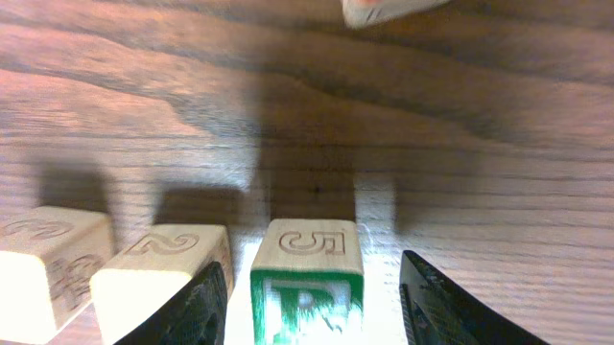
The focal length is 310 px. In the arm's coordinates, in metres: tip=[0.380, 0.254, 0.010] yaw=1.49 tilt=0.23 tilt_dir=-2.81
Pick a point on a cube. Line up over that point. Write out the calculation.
Cube: pixel (305, 277)
Going straight down, the gripper lands at: (303, 285)
Error right in the image ≈ 0.002 m
Error up in the image ≈ 0.010 m
Image right, in the arm's axes = (cos(yaw), sin(yaw)) = (cos(1.49), sin(1.49)) = (0.081, 0.997)
Image up, in the arm's axes = (-sin(yaw), cos(yaw)) = (-0.997, 0.081)
Move = error right × image right + error up × image up = 0.002 × (0.081, 0.997) + 0.010 × (-0.997, 0.081) = (-0.010, 0.003) m
New position = tip + move = (0.380, 0.254) + (-0.010, 0.003) = (0.370, 0.257) m
Distance to move = √((-0.010)² + 0.003²) = 0.010 m
Lined up before the move (within 0.02 m)? 0.010 < 0.02, so yes
